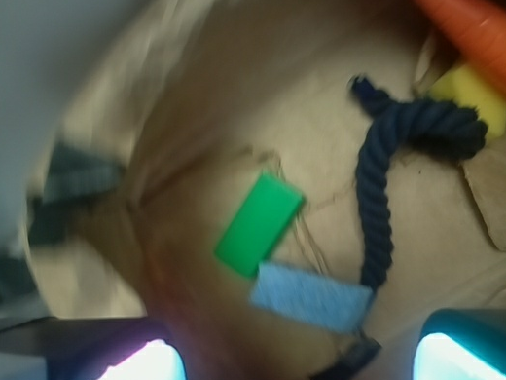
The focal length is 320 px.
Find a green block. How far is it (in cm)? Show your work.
Position in the image: (259, 225)
Endpoints: (231, 269), (286, 182)
Size in the image = √((286 - 231)² + (269 - 182)²) = 103 px
Actual size ≈ 6.2 cm
Distance from the camera = focal length · actual size / size in the image = 320 · 6.2 / 103 = 19.3 cm
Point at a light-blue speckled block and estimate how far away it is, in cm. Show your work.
Position in the image: (311, 295)
Endpoints: (304, 321), (317, 273)
Size in the image = √((317 - 304)² + (321 - 273)²) = 50 px
Actual size ≈ 2.7 cm
Distance from the camera = focal length · actual size / size in the image = 320 · 2.7 / 50 = 17.3 cm
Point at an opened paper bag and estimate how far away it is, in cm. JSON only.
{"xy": [185, 105], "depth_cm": 17.7}
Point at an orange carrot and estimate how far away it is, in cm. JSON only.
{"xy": [496, 37], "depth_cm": 13.3}
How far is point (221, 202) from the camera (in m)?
0.205
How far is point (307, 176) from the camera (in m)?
0.202
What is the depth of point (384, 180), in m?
0.167
